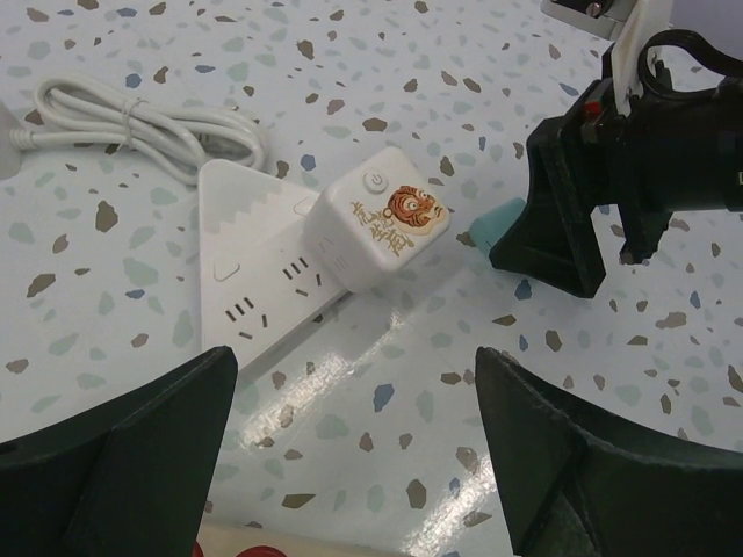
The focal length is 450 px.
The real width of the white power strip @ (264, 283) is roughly seven centimetres.
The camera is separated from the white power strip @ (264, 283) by twenty-seven centimetres.
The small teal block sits thirty-three centimetres from the camera.
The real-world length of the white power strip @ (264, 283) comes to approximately eleven centimetres.
